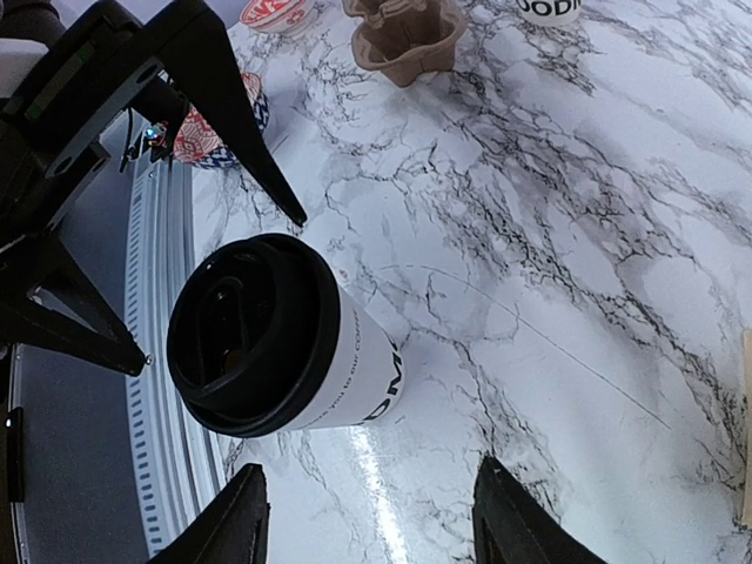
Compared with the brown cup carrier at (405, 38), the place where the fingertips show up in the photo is lower.
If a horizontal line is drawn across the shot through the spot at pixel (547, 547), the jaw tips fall above it.
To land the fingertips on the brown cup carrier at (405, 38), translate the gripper 40 mm to the right, 148 mm up and 361 mm forward.
